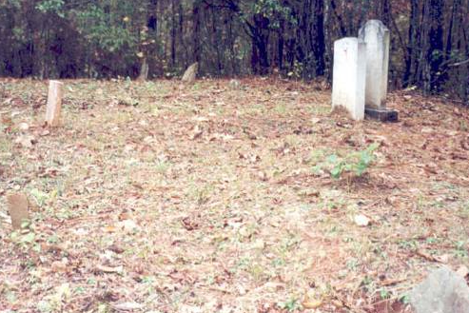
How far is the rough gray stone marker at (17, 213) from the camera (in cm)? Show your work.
Opposite edges: (16, 192), (20, 229)
True size parallel to the image plane ~ 29.7 cm
Size in the image = sqrt((20 - 16)**2 + (229 - 192)**2) = 37 px
Focal length ~ 590 px
Distance = focal length * true size / size in the image = 590 * 29.7 / 37 = 473.6 cm
